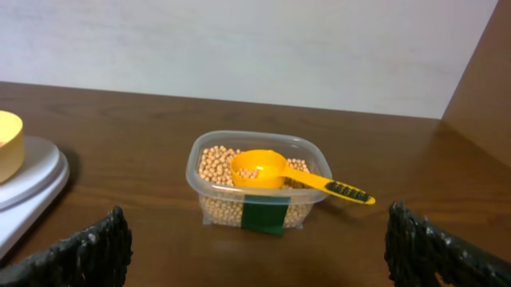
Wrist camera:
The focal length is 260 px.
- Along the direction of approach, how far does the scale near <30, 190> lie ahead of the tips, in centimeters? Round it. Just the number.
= 16
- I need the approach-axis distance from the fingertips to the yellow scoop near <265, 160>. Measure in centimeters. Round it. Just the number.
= 22
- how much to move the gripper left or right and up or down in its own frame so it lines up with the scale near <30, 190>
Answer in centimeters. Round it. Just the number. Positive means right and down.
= (-24, 9)
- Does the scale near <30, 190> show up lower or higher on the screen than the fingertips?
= higher
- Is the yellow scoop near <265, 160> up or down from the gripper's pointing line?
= down
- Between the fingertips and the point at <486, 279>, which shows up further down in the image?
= the point at <486, 279>
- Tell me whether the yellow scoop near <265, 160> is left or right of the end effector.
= right
